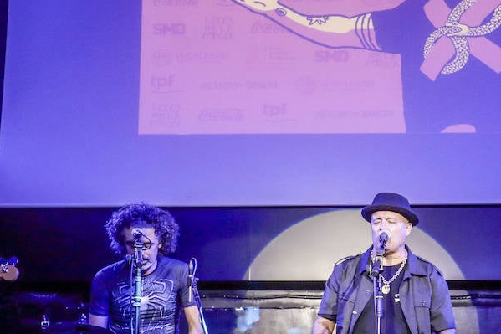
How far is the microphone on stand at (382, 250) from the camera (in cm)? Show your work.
Endpoints: (385, 230), (377, 272)
True size ≈ 19.2 cm
Apparent size = √((385 - 377)² + (272 - 230)²) = 43 px
Focal length ≈ 790 px
Depth = focal length · true size / apparent size = 790 · 19.2 / 43 = 352.7 cm
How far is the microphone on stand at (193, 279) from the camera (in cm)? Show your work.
Endpoints: (192, 257), (194, 304)
True size ≈ 24.3 cm
Apparent size = √((194 - 192)² + (304 - 257)²) = 47 px
Depth = focal length · true size / apparent size = 790 · 24.3 / 47 = 408.4 cm
